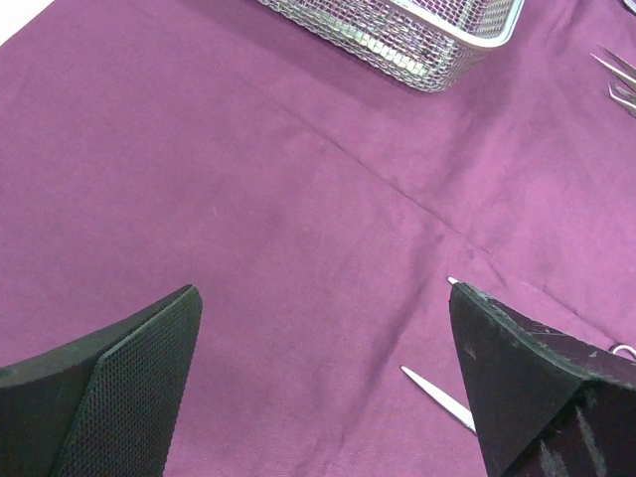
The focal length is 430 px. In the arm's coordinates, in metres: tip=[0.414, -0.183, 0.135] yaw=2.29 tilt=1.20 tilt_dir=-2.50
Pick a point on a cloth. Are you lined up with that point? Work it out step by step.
Cloth: at (170, 148)
Going straight down, the gripper lands at: (289, 330)
Error right in the picture ≈ -0.079 m
Error up in the picture ≈ 0.109 m
Picture right, in the arm's axes = (cos(yaw), sin(yaw)) = (cos(2.29), sin(2.29)) = (-0.659, 0.752)
Picture up, in the arm's axes = (-sin(yaw), cos(yaw)) = (-0.752, -0.659)
Move = error right · picture right + error up · picture up = -0.079 · (-0.659, 0.752) + 0.109 · (-0.752, -0.659) = (-0.030, -0.131) m
Target = tip + move = (0.414, -0.183) + (-0.030, -0.131) = (0.384, -0.314) m
Distance to move = √((-0.030)² + (-0.131)²) = 0.134 m
Lined up (within 0.02 m)? 0.134 ≥ 0.02, so no
